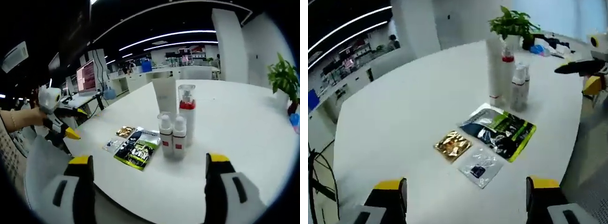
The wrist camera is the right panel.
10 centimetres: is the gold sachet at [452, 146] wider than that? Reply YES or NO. NO
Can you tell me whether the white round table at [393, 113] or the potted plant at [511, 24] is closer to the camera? the white round table
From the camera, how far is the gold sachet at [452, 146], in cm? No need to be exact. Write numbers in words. twenty-eight centimetres
